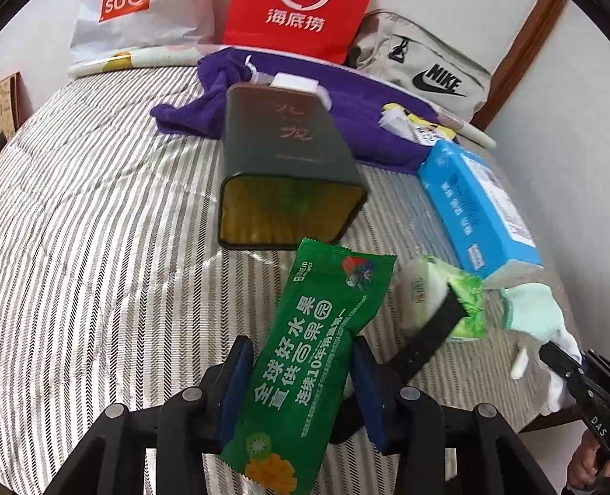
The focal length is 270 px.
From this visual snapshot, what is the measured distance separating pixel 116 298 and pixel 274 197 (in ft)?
0.355

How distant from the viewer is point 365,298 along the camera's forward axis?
11.7 centimetres

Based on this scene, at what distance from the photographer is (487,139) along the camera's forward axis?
506 millimetres

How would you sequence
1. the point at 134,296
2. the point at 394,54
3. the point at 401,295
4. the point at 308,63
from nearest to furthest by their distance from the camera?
the point at 134,296 → the point at 401,295 → the point at 308,63 → the point at 394,54

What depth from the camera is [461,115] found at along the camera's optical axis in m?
0.476

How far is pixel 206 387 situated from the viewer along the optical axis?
0.250 feet

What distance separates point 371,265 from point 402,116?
26.9cm

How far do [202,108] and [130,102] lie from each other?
137mm

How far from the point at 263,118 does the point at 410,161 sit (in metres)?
0.191

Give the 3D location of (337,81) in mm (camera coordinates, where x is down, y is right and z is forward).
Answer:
(-261, 51, 362)

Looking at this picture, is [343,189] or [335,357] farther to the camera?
[343,189]

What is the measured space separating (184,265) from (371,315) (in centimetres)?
11.0

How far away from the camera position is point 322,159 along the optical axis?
0.460 feet

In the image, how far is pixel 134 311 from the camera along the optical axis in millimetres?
125

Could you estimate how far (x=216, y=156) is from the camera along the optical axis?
21.3 cm

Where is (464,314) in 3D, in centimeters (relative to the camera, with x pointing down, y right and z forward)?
(4.7, 11.9, 17.0)

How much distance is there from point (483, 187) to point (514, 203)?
0.315m

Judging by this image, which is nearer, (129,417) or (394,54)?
(129,417)

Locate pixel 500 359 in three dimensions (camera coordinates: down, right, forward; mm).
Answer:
(98, 185, 185)

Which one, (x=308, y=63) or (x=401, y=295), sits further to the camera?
(x=308, y=63)

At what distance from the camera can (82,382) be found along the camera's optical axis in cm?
9.2

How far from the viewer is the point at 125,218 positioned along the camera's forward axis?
155 mm

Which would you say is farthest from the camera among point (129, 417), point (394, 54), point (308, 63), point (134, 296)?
point (394, 54)
